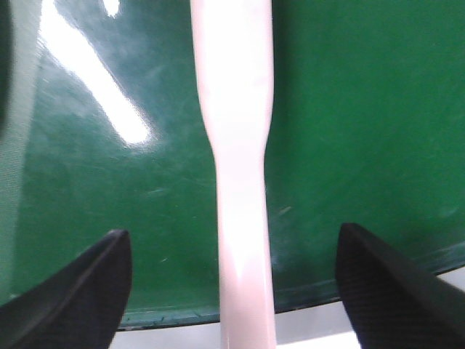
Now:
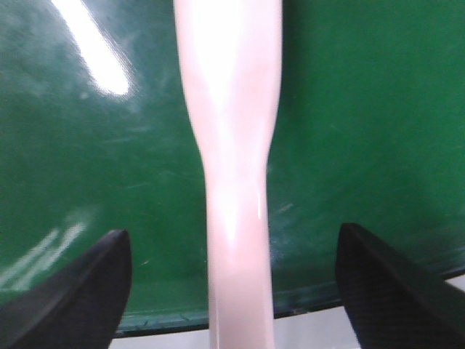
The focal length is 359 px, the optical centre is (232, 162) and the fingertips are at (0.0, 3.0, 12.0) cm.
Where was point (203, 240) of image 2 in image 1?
[214, 240]
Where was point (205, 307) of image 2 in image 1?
[216, 303]
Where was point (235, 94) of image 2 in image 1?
[238, 102]
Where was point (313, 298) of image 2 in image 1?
[312, 296]
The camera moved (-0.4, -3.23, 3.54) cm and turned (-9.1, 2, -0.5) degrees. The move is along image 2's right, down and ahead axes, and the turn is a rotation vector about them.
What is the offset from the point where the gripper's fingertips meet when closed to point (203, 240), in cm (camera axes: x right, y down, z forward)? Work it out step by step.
In image 1: (214, 240)
Lens distortion: small
Corrected for the turn = (214, 240) rotated by (9.1, -2, 0.5) degrees = (201, 182)
Parallax in y = 182 − 240 = -58 px
Pixels from centre = 182 − 162 = 20 px
Depth = (focal length × move down − pixels from centre × move ahead) ÷ parallax = (359 × (-3.23) − 20 × 3.54) ÷ (-58) = (-1159.57 − 70.8) ÷ (-58) = -1230.37 ÷ (-58) = 21.2 cm
Right of the camera = (x − centre x) × depth ÷ focal length = (203 − 232) × 21.2 ÷ 359 = -1.7 cm
Down from the camera = (y − centre y) × depth ÷ focal length = (240 − 162) × 21.2 ÷ 359 = 4.6 cm
Offset = (right, down, depth) − fingertips = (-1.7, 4.6, 21.2) − (0.0, 3.0, 12.0) = (-1.7, 1.6, 9.2) cm
Between the fingers? no
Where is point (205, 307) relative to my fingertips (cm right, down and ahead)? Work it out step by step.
In image 1: (216, 303)
Lens distortion: small
Corrected for the turn = (216, 303) rotated by (9.1, -2, 0.5) degrees = (204, 241)
Parallax in y = 241 − 307 = -66 px
Pixels from centre = 241 − 162 = 79 px
Depth = (focal length × move down − pixels from centre × move ahead) ÷ parallax = (359 × (-3.23) − 79 × 3.54) ÷ (-66) = (-1159.57 − 279.66) ÷ (-66) = -1439.23 ÷ (-66) = 21.8 cm
Right of the camera = (x − centre x) × depth ÷ focal length = (205 − 232) × 21.8 ÷ 359 = -1.6 cm
Down from the camera = (y − centre y) × depth ÷ focal length = (307 − 162) × 21.8 ÷ 359 = 8.8 cm
Offset = (right, down, depth) − fingertips = (-1.6, 8.8, 21.8) − (0.0, 3.0, 12.0) = (-1.6, 5.8, 9.8) cm
Between the fingers? no
